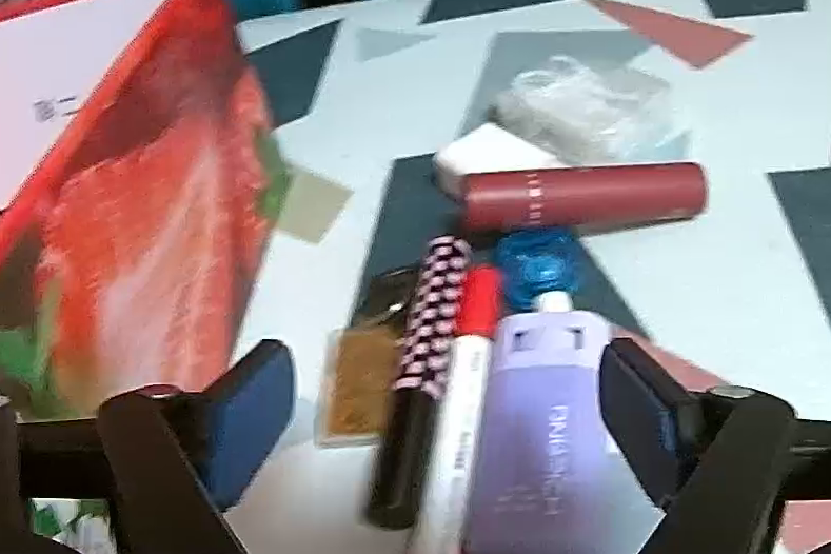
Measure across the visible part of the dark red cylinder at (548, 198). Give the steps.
True size ≈ 10.0 cm
Endpoints: (463, 202), (707, 191)
Size in pixels = √((707 − 463)² + (202 − 191)²) = 244 px
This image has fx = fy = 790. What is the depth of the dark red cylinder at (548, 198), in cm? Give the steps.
Depth = focal length × true size ÷ size in pixels = 790 × 10.0 ÷ 244 = 32.4 cm
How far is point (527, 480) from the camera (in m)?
0.220
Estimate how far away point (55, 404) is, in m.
0.191
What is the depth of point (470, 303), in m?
0.294
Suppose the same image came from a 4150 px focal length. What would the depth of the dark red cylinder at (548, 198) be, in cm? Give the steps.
Depth = focal length × true size ÷ size in pixels = 4150 × 10.0 ÷ 244 = 170.1 cm
